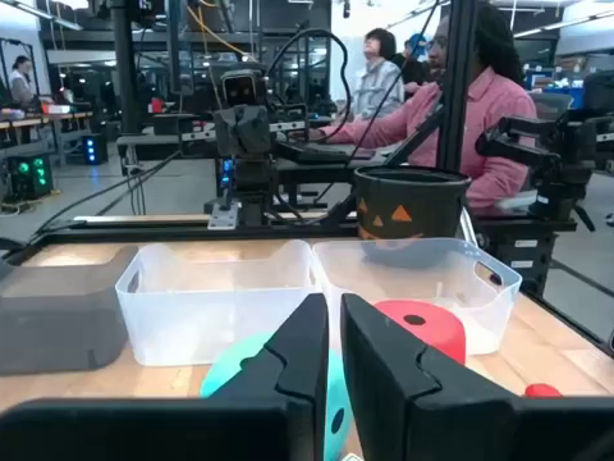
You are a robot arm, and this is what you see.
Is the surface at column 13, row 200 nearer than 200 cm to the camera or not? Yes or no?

no

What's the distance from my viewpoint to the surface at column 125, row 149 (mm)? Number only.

1204

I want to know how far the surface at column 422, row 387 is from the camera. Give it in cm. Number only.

6.0

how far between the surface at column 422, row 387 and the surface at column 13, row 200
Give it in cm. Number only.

456.1

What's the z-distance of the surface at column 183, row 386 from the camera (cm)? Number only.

35.8

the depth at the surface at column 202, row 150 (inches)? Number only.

22.8

